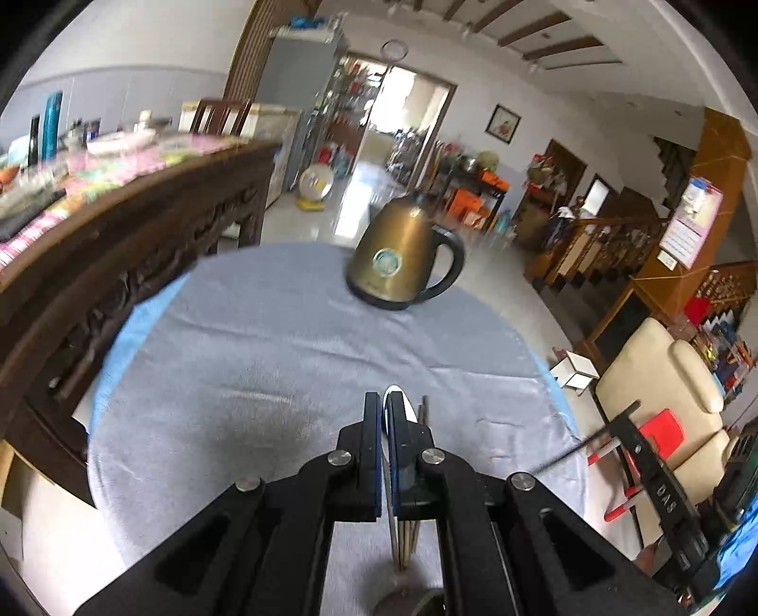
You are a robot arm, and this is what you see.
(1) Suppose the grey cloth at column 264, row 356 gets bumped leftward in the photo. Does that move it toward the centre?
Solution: No
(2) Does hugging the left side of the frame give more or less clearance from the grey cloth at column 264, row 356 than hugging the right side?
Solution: Less
